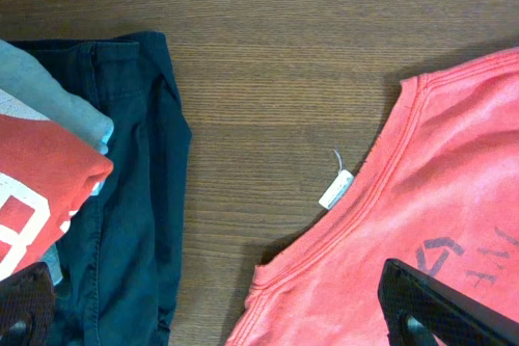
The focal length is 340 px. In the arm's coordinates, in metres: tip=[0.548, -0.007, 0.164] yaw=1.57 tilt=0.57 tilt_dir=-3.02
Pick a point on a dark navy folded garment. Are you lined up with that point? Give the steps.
Dark navy folded garment: pixel (130, 201)
Spot straight below the gripper: (234, 227)
Gap right in the picture ~ -0.072 m
Gap up in the picture ~ 0.021 m
Picture right, in the arm's axes = (cos(yaw), sin(yaw)) = (cos(1.57), sin(1.57)) = (0.001, 1.000)
Picture up, in the arm's axes = (-sin(yaw), cos(yaw)) = (-1.000, 0.001)
Move = gap right * picture right + gap up * picture up = -0.072 * (0.001, 1.000) + 0.021 * (-1.000, 0.001) = (-0.021, -0.072) m
New position = tip + move = (0.548, -0.007) + (-0.021, -0.072) = (0.527, -0.079) m
Distance to move = sqrt((-0.021)**2 + (-0.072)**2) = 0.075 m
Lined up (within 0.02 m)? 0.075 >= 0.02, so no
